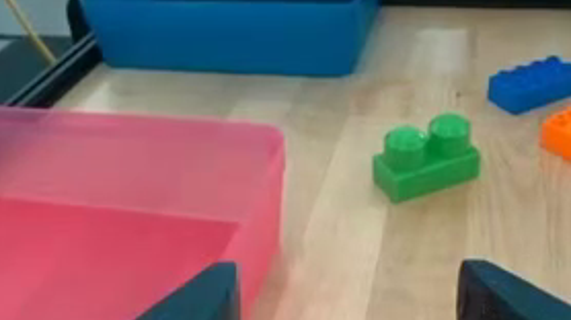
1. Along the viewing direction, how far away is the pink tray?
0.432 m.
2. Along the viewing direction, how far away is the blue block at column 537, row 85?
0.496 m.
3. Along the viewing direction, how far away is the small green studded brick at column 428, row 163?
0.423 m.
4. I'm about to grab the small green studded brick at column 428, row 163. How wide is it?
0.041 m.
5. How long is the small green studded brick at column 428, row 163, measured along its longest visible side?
0.062 m.
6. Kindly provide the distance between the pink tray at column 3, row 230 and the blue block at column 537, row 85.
0.391 m.
